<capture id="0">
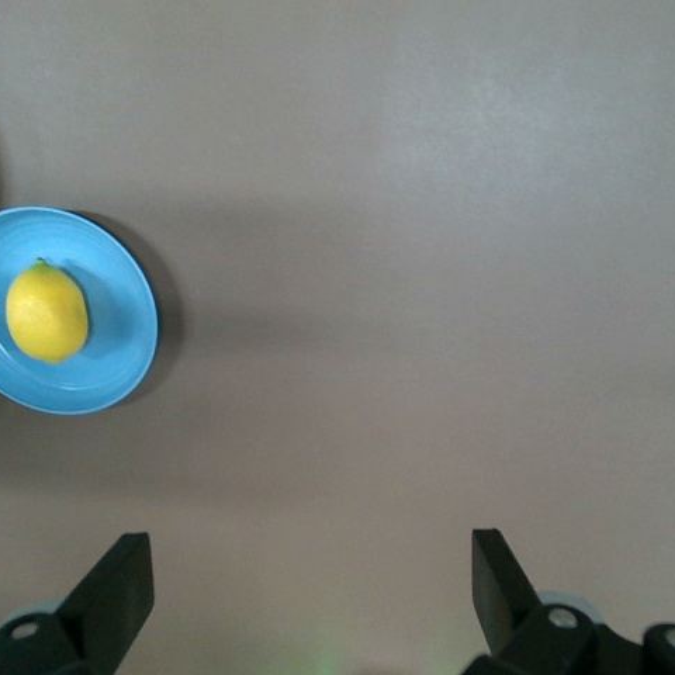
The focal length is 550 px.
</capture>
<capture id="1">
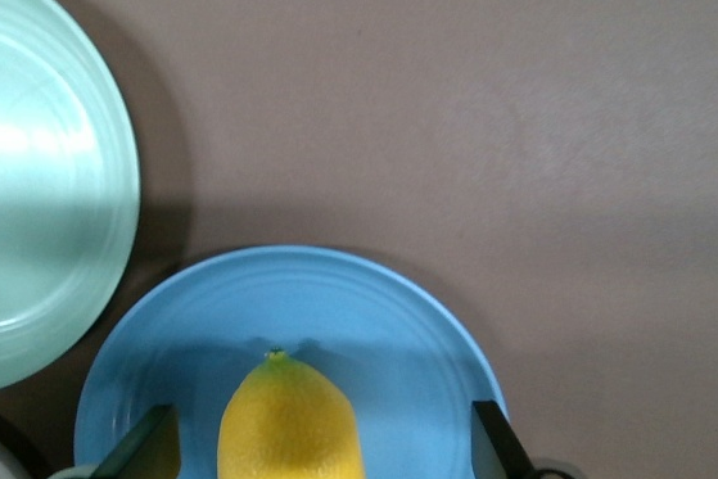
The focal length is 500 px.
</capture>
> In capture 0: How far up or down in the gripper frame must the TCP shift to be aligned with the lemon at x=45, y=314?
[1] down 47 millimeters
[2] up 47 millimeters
2
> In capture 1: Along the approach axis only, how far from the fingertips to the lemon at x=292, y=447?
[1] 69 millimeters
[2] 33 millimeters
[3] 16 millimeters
3
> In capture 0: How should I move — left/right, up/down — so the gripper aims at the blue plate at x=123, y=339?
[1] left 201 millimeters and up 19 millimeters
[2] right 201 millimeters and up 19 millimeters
1
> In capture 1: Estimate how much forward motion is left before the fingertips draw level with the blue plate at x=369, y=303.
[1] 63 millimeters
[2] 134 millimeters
1
